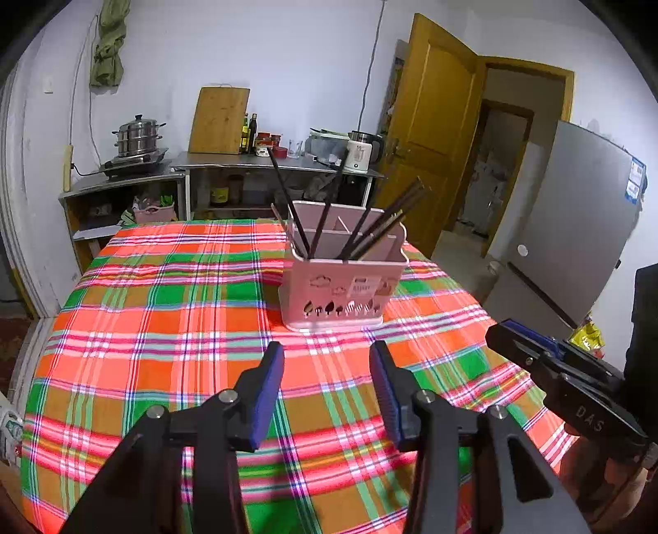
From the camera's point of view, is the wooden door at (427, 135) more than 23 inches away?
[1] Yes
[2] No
[1]
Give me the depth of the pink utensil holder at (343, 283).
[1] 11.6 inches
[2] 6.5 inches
[1]
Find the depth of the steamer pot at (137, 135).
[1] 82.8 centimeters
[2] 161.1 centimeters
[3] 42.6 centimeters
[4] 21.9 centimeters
[1]
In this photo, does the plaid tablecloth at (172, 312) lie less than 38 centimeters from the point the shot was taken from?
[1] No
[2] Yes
[2]
